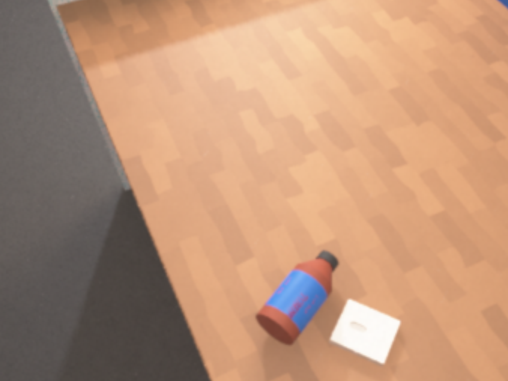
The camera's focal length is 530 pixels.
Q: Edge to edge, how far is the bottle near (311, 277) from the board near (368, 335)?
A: approx. 1 inch
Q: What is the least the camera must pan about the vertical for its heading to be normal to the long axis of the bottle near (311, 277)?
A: approx. 52 degrees
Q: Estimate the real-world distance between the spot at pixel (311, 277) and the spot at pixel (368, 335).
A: approx. 4 inches
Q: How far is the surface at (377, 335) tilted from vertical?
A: approx. 90 degrees
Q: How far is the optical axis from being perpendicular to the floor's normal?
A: approx. 52 degrees
